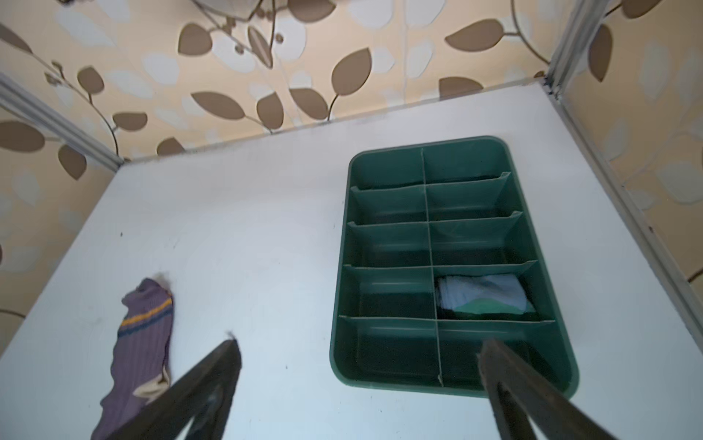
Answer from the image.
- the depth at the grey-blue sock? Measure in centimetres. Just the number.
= 28.6
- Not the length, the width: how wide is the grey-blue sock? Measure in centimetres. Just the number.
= 4.3
